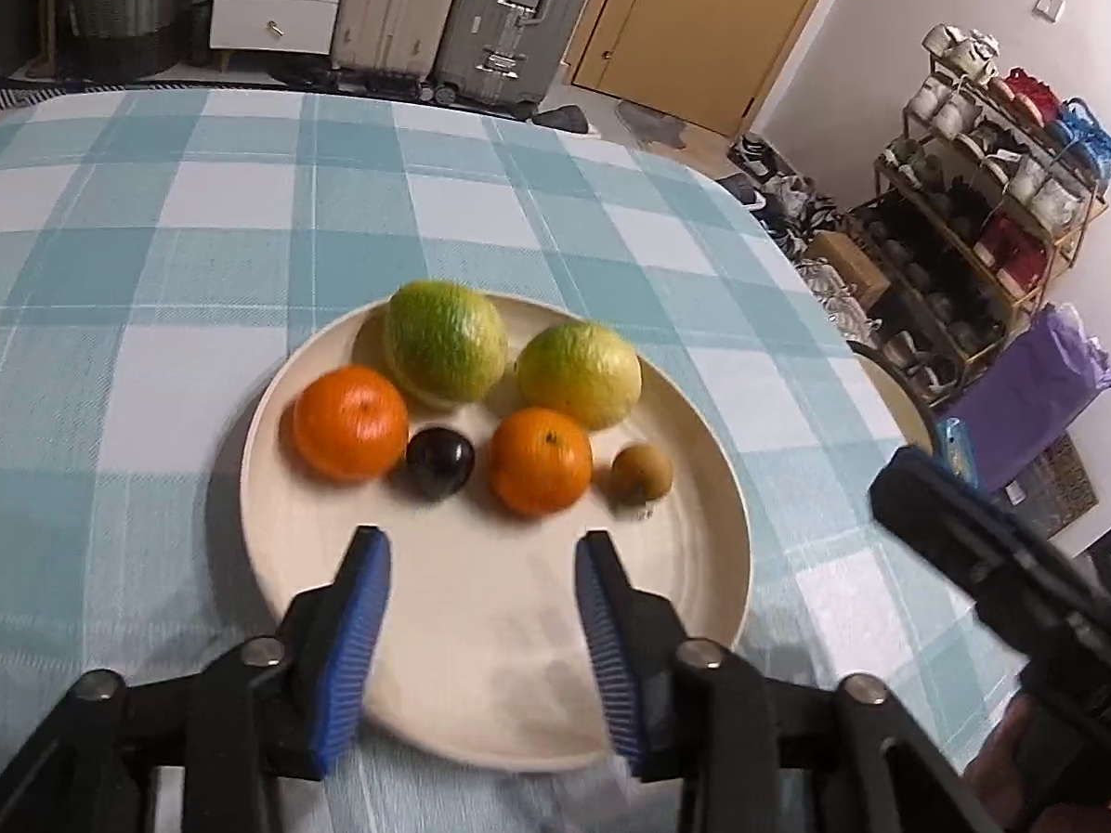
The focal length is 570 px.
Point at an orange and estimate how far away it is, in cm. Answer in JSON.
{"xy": [349, 423], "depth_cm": 21.0}
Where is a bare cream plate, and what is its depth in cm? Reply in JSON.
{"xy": [478, 674], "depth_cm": 19.7}
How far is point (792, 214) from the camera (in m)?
2.022
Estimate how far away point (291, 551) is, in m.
0.199
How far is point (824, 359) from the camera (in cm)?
42.2
